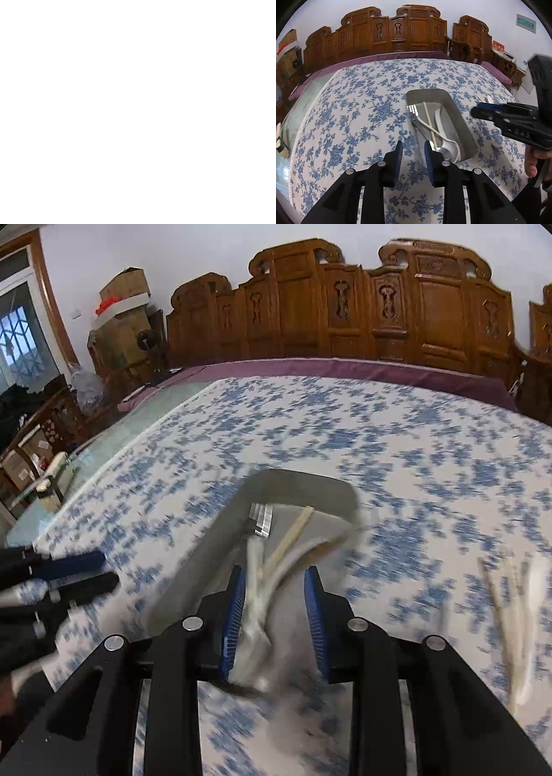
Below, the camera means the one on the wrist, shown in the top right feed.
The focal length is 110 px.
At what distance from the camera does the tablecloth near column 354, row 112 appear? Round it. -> The depth is 30 centimeters.
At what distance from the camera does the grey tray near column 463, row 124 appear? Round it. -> The depth is 23 centimeters.
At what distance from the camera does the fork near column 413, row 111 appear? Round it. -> The depth is 29 centimeters.
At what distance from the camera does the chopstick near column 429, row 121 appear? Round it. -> The depth is 27 centimeters.
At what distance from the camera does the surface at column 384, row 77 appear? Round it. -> The depth is 43 centimeters.
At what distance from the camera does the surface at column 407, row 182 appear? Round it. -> The depth is 18 centimeters.
